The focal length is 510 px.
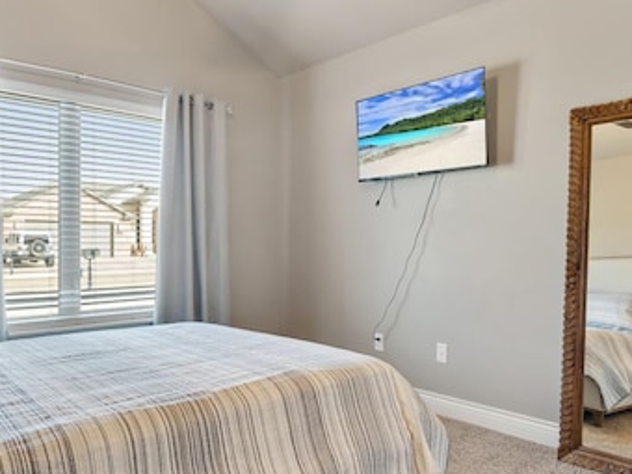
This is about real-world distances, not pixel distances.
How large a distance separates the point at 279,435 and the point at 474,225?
1.97 m

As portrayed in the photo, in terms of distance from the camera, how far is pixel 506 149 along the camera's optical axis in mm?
2942

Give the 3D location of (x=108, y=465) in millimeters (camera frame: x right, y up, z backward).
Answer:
(-496, -548, -1194)

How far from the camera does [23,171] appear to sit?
118 inches

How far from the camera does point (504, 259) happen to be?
2.93 meters

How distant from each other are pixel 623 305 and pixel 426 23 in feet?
6.63

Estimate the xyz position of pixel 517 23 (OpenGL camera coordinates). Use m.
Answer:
(1.11, 1.17, -2.90)

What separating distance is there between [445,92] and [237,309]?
7.07ft

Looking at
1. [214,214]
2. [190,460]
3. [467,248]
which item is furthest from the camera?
[214,214]

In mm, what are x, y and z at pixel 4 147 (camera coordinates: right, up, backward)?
(-1799, 510, -2955)

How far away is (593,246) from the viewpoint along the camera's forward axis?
8.46 ft

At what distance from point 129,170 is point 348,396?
7.84ft

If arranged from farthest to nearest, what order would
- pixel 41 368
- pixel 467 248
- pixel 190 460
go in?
pixel 467 248 > pixel 41 368 > pixel 190 460

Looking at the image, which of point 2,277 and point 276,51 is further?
point 276,51

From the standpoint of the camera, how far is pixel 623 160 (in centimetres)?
251

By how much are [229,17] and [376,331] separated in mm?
2492

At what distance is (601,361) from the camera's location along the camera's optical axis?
8.44 feet

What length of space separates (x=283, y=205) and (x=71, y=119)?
1689mm

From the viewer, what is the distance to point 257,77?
162 inches

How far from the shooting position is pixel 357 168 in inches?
145

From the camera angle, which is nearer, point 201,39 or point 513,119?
point 513,119

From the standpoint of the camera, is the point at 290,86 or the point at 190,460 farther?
the point at 290,86

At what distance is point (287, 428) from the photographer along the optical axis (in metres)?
1.55
